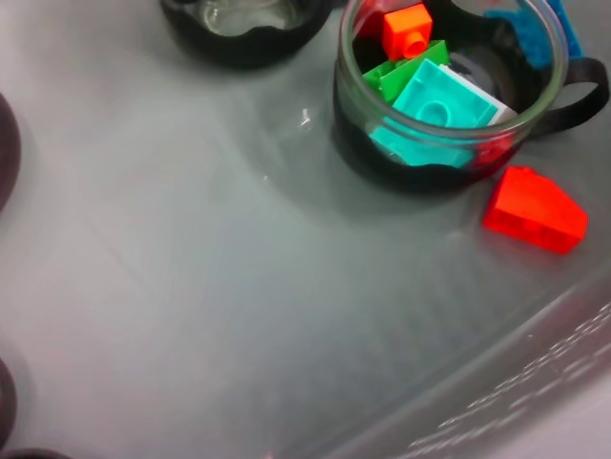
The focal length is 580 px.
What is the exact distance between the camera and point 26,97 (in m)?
0.25

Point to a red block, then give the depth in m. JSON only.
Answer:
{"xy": [535, 211], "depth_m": 0.214}

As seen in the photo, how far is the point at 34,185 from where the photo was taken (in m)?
0.23

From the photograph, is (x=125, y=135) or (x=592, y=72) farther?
(x=125, y=135)

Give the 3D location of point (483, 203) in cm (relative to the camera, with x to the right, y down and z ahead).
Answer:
(7.2, -1.2, 23.0)

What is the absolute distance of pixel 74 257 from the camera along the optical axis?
8.77 inches

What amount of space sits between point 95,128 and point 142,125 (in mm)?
19

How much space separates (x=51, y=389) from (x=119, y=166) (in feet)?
0.29

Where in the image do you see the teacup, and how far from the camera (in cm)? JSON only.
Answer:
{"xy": [449, 96], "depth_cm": 21.0}

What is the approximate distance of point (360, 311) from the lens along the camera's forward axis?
0.21m

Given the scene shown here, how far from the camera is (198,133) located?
243 mm

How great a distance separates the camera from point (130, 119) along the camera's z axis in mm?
246

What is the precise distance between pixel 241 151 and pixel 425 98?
76 mm

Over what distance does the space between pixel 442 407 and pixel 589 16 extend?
0.602 feet

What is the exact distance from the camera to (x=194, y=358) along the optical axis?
0.21 meters

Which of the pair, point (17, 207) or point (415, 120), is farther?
point (17, 207)

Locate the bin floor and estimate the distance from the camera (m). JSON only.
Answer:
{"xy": [191, 239], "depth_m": 0.225}

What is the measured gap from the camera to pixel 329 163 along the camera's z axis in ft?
0.78

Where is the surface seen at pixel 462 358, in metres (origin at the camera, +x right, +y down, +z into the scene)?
(0.058, 0.044, 0.207)

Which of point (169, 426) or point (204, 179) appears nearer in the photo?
point (169, 426)
